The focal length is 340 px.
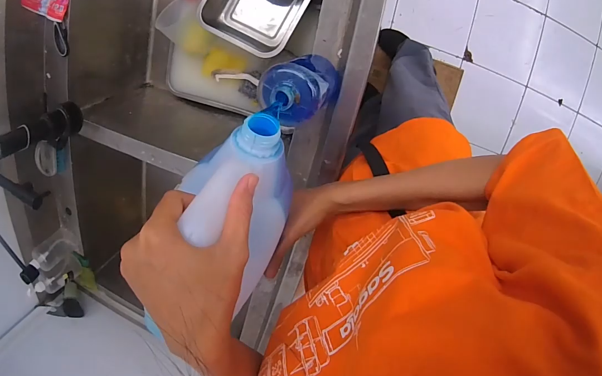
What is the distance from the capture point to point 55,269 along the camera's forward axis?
0.754 metres

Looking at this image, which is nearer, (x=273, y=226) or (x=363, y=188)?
(x=273, y=226)

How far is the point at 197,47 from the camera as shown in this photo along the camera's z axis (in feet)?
2.448

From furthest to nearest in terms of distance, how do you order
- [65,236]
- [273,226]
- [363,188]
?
1. [65,236]
2. [363,188]
3. [273,226]

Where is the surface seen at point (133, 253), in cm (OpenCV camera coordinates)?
(-10.7, 4.5, 20.1)

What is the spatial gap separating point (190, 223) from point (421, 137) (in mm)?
370

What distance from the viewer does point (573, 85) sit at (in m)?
1.052

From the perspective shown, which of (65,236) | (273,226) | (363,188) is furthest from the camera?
(65,236)

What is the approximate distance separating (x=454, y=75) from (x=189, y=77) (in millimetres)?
965

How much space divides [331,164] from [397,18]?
909mm

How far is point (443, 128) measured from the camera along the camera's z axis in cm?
48.9

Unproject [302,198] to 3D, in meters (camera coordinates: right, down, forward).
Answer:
(0.002, 0.012, 0.422)

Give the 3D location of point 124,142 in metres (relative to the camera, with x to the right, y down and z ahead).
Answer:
(-0.347, -0.084, 0.605)

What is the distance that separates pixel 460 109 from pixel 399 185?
1014 millimetres

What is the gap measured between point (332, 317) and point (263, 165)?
153mm

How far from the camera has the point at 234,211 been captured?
0.783 feet

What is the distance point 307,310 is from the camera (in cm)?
30.8

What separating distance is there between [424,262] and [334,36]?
338 mm

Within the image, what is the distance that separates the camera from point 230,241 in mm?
227

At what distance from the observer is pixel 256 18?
0.667 meters

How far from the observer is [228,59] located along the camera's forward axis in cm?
75.4

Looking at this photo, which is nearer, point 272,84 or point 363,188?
point 272,84
